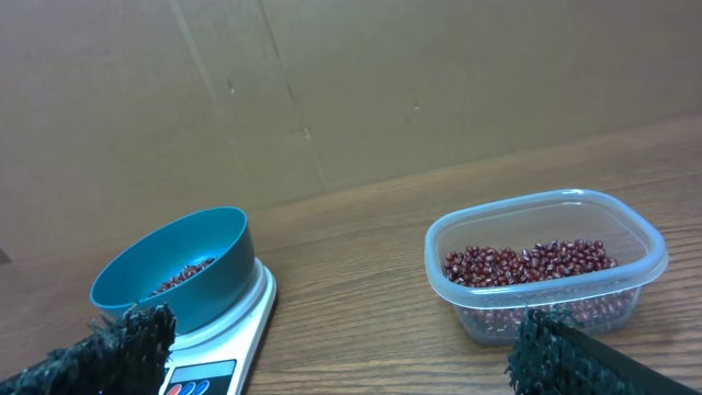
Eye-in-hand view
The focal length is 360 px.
Q1. sideways move needed to align with the bowl at x=208, y=235 in centimeters?
A1. left 18.1

Q2. Please report the distance between the fingertips and the scale at x=213, y=356. Measure in centimeters. Digits only.
A2. 29.9

Q3. Along the approach direction, how far must the gripper still advance to reach the bowl at x=208, y=235 in centimeters? Digits only.
A3. 32.1

